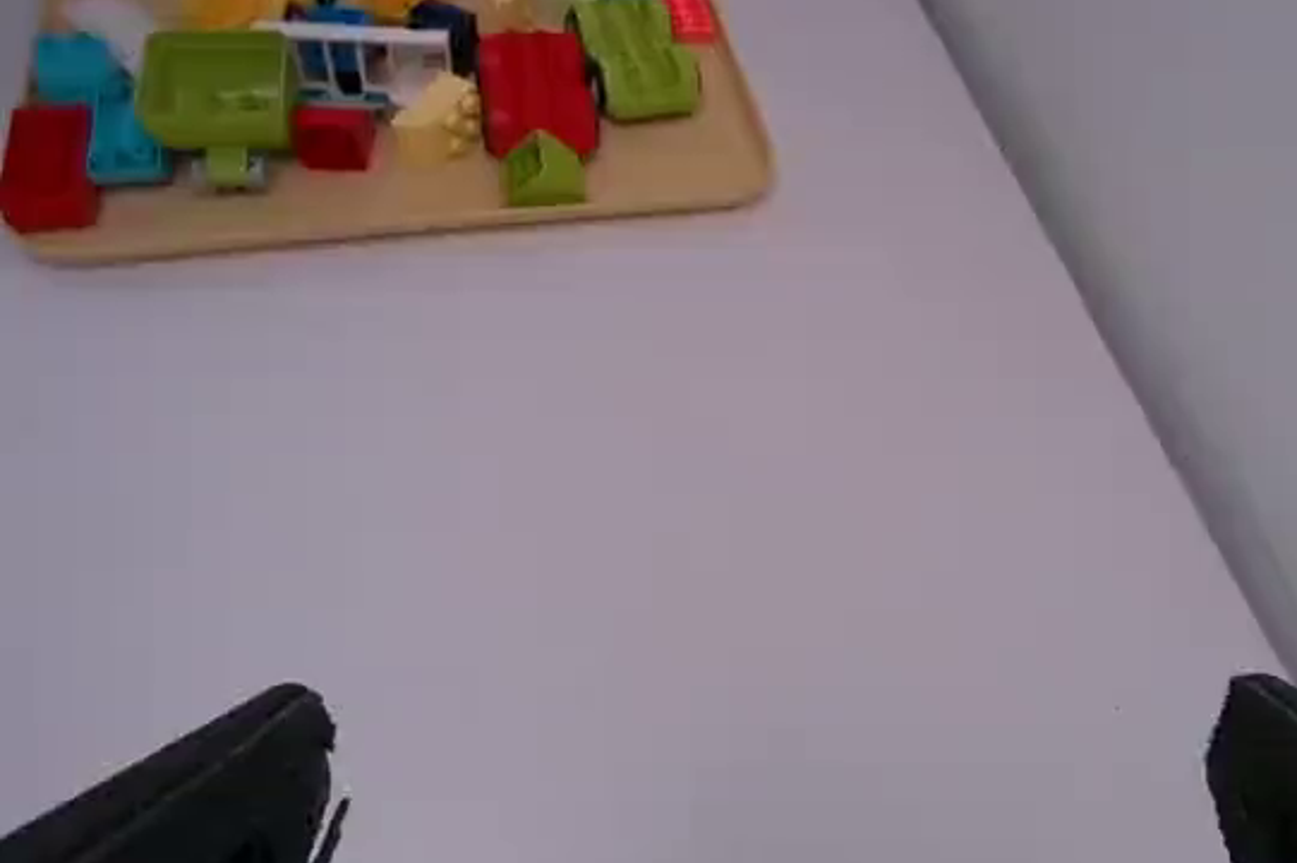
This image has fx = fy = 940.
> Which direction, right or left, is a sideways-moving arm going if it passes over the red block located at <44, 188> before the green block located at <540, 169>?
right
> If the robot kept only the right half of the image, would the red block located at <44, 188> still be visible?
no
